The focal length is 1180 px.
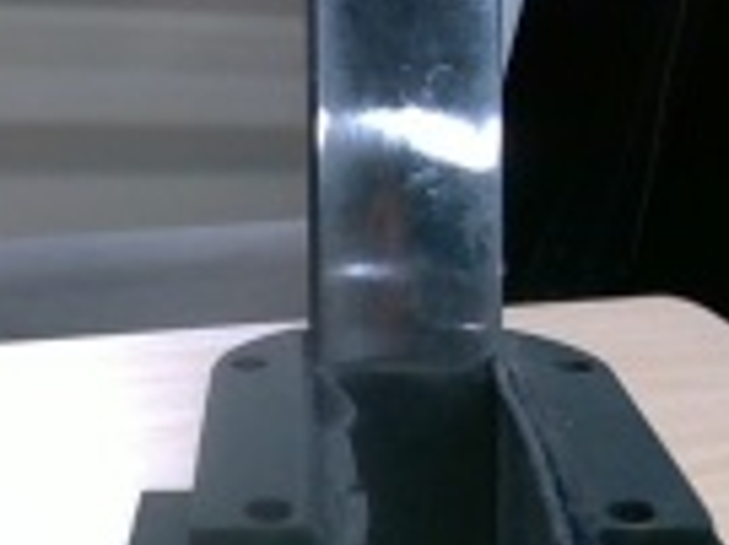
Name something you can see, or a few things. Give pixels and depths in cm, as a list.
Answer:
- handle [402, 35]: 9.8 cm

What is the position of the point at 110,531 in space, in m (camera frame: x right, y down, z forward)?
(-0.101, 0.103, 0.454)

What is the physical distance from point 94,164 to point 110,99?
99 mm

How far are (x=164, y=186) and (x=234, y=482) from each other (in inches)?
67.49

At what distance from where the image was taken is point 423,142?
98mm

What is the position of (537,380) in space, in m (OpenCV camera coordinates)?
(0.014, 0.009, 0.097)

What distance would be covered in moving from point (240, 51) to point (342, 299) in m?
1.67

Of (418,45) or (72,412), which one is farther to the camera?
(72,412)

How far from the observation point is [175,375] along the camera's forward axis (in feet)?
1.88

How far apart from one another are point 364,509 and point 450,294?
1.9cm

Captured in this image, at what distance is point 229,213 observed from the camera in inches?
72.88

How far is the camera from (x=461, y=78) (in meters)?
0.10

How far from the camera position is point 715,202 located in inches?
63.33

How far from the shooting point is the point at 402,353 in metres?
0.10

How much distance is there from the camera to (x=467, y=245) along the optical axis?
9.9cm

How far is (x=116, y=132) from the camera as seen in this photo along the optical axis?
1.68 metres

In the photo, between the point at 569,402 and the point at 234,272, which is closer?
the point at 569,402

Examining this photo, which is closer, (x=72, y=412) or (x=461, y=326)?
(x=461, y=326)
